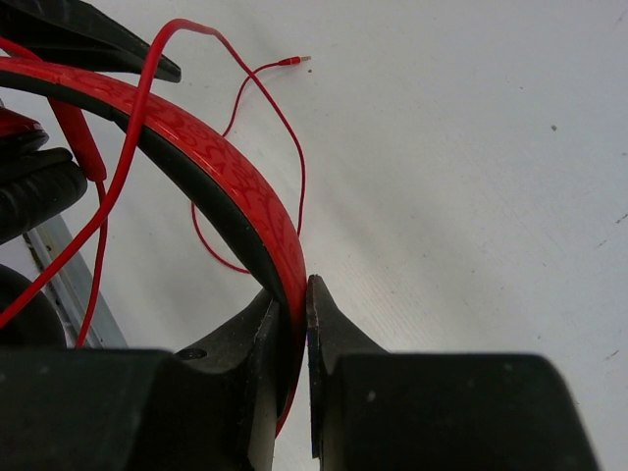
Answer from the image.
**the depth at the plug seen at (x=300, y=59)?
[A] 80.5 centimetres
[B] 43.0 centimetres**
B

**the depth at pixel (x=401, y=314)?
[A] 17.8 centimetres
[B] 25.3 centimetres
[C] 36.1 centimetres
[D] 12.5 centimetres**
C

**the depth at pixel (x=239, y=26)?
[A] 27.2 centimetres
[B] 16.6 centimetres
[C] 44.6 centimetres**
C

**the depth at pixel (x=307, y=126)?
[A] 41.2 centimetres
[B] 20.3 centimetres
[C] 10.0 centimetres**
A

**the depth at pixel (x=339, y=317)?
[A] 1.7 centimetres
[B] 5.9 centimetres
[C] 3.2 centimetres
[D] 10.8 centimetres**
D

